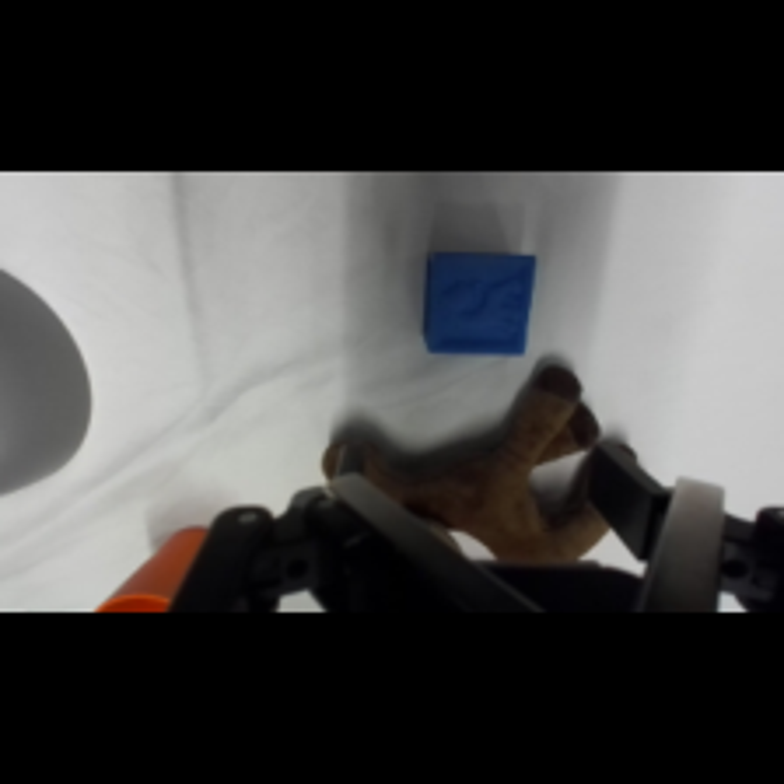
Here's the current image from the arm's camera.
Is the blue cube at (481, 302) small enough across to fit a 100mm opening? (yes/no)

Yes

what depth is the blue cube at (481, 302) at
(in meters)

0.241m

